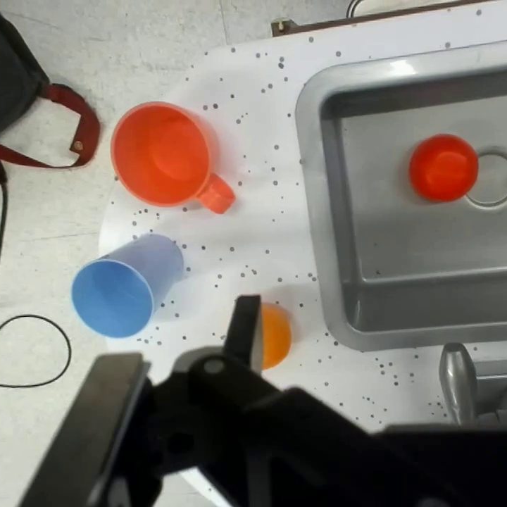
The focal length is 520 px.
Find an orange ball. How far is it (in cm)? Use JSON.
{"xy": [277, 336], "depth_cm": 32.7}
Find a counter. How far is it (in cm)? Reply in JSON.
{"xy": [261, 239], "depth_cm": 34.0}
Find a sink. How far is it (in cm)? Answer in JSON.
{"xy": [486, 243], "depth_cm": 37.7}
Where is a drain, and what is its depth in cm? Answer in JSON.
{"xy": [495, 179], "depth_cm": 36.5}
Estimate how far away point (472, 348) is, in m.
0.329
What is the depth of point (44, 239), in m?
0.974
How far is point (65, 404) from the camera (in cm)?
108.5
